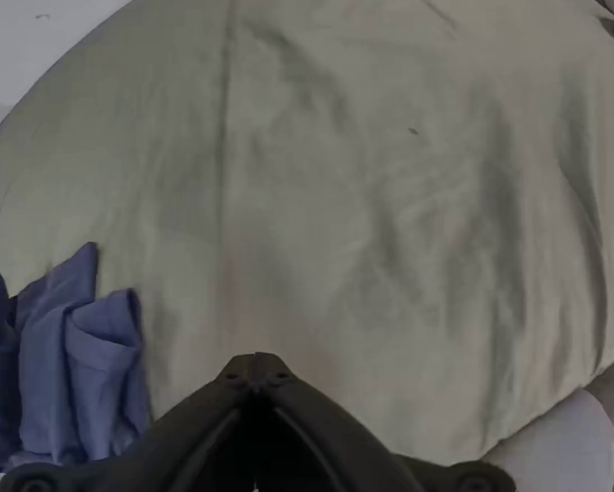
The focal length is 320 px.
Compute the depth of the spot at (212, 99) in camera coordinates. Answer in a sentence.
=> The distance from the camera to the spot at (212, 99) is 0.276 m.
From the spot at (212, 77), how far is the spot at (224, 358)? Answer in a sentence.
=> Measured point to point, the spot at (212, 77) and the spot at (224, 358) are 0.274 m apart.
Which one's nearer, the spot at (223, 310) or the spot at (33, 204)? Answer in a sentence.
=> In this photo, of the spot at (223, 310) and the spot at (33, 204), the one closer to the camera is the spot at (223, 310).
Taking 0.6 m as the threshold, is the spot at (212, 77) beyond it from the camera?
=> no
What's the depth of the spot at (508, 96) in this frame? Answer in a sentence.
=> The distance from the camera to the spot at (508, 96) is 0.185 m.
I need to know which of the spot at (224, 358) and the spot at (335, 415) is farther from the camera. Answer in a sentence.
=> Out of the spot at (224, 358) and the spot at (335, 415), the one further from the camera is the spot at (224, 358).
Measure how far the spot at (335, 415) and the spot at (33, 204) are from each other. Answer in a sentence.
=> The actual distance between the spot at (335, 415) and the spot at (33, 204) is close to 0.466 m.
